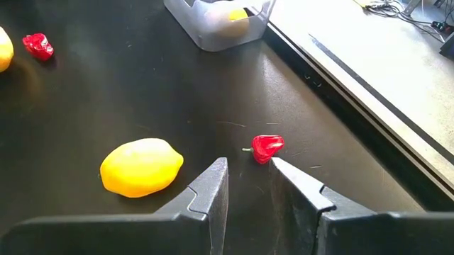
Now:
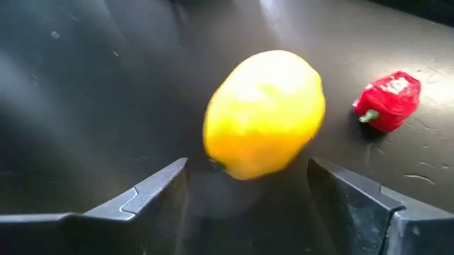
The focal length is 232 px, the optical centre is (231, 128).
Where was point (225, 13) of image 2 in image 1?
[225, 66]
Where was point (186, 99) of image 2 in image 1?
[176, 106]
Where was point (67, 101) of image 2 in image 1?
[120, 82]
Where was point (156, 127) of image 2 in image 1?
[154, 113]
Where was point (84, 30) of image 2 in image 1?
[145, 46]
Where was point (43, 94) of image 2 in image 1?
[110, 74]
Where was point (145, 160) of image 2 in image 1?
[142, 126]
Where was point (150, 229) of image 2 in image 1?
on the gripper
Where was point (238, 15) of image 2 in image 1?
[231, 71]
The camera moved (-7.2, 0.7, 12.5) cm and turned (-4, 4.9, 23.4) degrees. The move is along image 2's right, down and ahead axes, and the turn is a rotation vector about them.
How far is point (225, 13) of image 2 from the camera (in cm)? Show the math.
Match in image 1: (225, 66)
Lens distortion: small
With the camera's turn undone = (225, 66) rotated by (4, -4.9, -23.4) degrees = (177, 60)
Shift in x = 177 - 225 = -48 px
Pixels from centre = 177 - 231 = -54 px
Depth = (focal length * move right - pixels from centre * move ahead) / shift = (232 * (-7.2) - (-54) * 12.5) / (-48) = (-1670.4 - (-675)) / (-48) = -995.4 / (-48) = 20.7 cm
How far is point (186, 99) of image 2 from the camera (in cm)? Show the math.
Match in image 1: (176, 106)
Lens distortion: small
With the camera's turn undone = (176, 106) rotated by (4, -4.9, -23.4) degrees = (147, 118)
Shift in x = 147 - 186 = -39 px
Pixels from centre = 147 - 231 = -84 px
Depth = (focal length * move right - pixels from centre * move ahead) / shift = (232 * (-7.2) - (-84) * 12.5) / (-39) = (-1670.4 - (-1050)) / (-39) = -620.4 / (-39) = 15.9 cm
